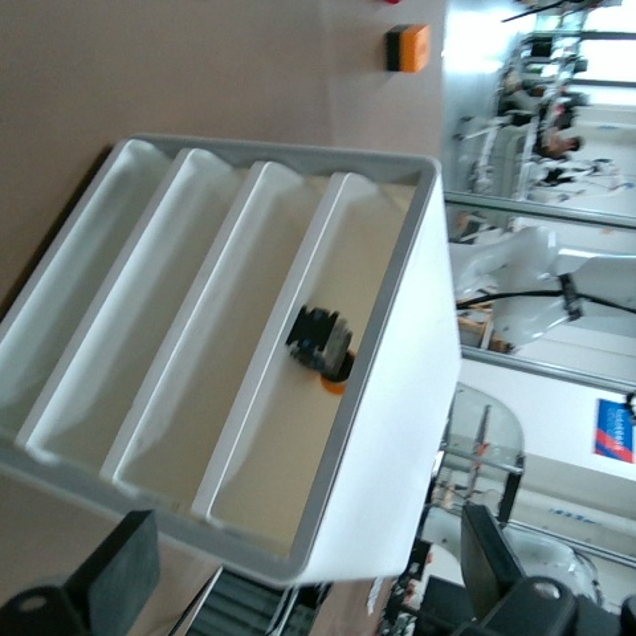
Operator: Scanning upward from the bottom edge of the image, which of the drawer fronts at [308, 563] or the button at [322, 349] do you hit first?
Robot: the drawer fronts
Operator: If the picture loses rows of pixels from its bottom, does the button at [322, 349] outlast the drawer fronts at [308, 563]?
Robot: yes
